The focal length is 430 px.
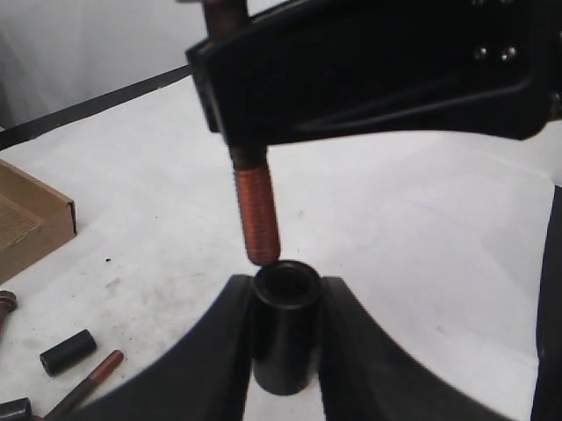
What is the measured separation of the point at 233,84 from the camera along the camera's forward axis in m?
0.087

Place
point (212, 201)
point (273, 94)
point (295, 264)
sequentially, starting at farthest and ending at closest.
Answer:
1. point (212, 201)
2. point (295, 264)
3. point (273, 94)

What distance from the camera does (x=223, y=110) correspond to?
0.089 meters

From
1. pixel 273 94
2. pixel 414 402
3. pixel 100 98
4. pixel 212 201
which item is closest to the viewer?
pixel 414 402

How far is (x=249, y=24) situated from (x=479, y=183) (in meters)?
0.580

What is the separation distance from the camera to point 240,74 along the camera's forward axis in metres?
0.087

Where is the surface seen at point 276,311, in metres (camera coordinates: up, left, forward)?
(-0.028, 0.001, 0.100)

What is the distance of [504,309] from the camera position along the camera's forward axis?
1.346 feet

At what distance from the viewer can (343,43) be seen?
89 mm

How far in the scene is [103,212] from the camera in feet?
1.490

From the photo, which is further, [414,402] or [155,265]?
[155,265]

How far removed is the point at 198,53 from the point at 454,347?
358 mm

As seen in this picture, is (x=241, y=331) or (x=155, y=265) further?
(x=155, y=265)

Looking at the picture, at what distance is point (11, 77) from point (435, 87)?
4.453ft

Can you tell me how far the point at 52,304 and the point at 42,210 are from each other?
10.6 cm

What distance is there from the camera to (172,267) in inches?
15.88

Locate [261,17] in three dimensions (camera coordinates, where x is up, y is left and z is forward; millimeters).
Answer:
(34, 4, 85)

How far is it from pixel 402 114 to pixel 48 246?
38.5cm

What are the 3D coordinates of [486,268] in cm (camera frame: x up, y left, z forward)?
(-8.0, -21.2, 45.3)

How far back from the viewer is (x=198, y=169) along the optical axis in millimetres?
541

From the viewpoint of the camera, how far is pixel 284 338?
10.4 centimetres

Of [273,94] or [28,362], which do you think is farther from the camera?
[28,362]

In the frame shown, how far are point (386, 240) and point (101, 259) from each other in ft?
0.945
